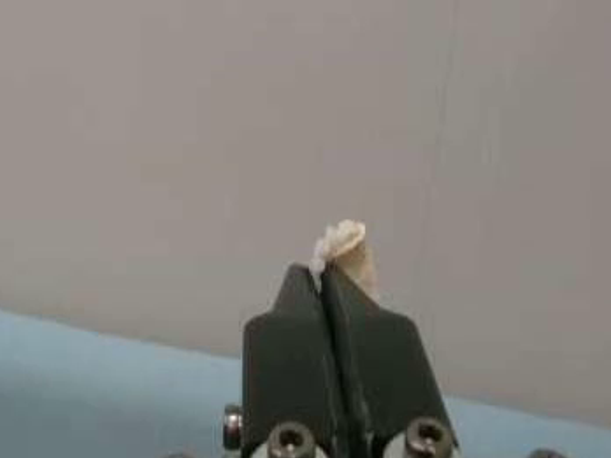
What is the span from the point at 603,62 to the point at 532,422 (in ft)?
1.09

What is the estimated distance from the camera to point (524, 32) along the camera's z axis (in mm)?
721

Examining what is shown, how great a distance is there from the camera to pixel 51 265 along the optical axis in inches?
29.97

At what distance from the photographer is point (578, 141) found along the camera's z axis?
735 millimetres

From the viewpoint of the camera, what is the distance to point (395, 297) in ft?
2.51

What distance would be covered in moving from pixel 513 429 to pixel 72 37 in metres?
0.65

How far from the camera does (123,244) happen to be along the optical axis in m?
0.76

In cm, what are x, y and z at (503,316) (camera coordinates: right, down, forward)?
(25.8, 8.8, 76.5)

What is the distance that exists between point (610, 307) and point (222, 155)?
1.711ft

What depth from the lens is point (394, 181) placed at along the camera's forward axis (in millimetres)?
747

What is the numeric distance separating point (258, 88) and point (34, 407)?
39.7 cm

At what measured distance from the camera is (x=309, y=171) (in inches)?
29.35

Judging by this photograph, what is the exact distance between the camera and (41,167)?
0.74 m

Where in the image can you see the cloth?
[339, 246]

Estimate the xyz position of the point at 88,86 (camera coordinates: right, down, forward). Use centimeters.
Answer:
(-27.9, -13.6, 72.7)
